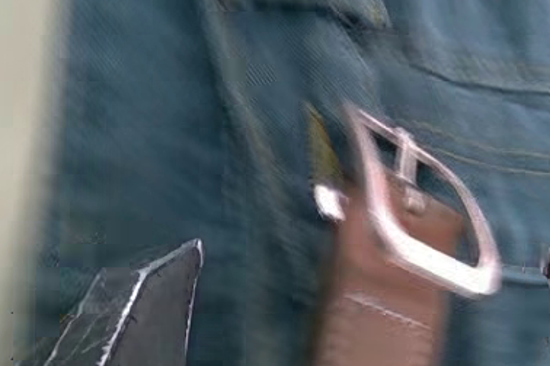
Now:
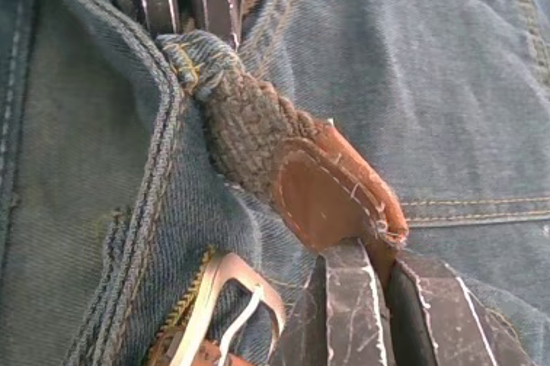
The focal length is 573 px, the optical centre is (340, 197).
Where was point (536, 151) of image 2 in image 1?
out of view
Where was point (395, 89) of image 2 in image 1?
out of view
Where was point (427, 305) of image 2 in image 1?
on the gripper
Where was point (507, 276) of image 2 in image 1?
out of view
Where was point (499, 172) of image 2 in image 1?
out of view
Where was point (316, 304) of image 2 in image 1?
on the gripper
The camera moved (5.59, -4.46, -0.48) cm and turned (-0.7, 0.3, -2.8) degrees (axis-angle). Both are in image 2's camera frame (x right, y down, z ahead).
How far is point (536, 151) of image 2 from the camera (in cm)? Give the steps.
Match in image 1: out of view, so can't triangulate
Depth ≈ 25.6 cm
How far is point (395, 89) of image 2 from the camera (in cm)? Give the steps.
Match in image 1: out of view, so can't triangulate
Depth ≈ 22.7 cm
